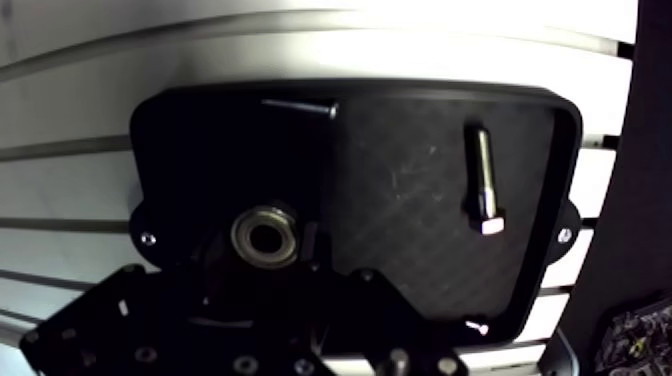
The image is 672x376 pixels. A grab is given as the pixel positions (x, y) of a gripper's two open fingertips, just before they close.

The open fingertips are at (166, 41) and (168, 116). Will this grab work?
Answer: No

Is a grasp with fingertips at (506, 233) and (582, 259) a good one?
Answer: Yes

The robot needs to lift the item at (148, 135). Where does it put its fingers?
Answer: [[406, 124], [434, 52]]

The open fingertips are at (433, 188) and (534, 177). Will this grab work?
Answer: Yes

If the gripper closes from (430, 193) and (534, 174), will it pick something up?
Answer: Yes

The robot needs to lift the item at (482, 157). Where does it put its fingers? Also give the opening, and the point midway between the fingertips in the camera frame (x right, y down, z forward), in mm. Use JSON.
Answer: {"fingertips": [[451, 177], [513, 174]], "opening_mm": 31, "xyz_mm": [69, -10, 166]}

